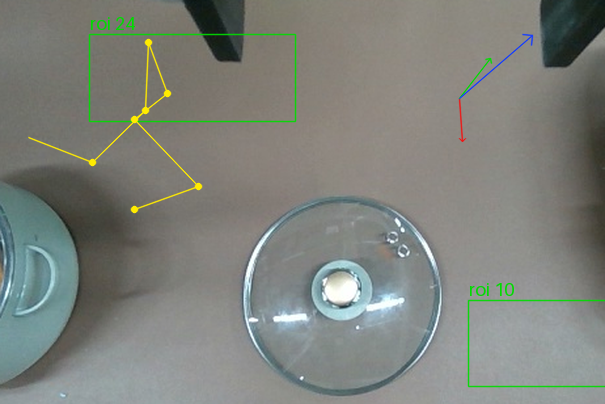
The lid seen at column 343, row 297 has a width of twenty-four centimetres.
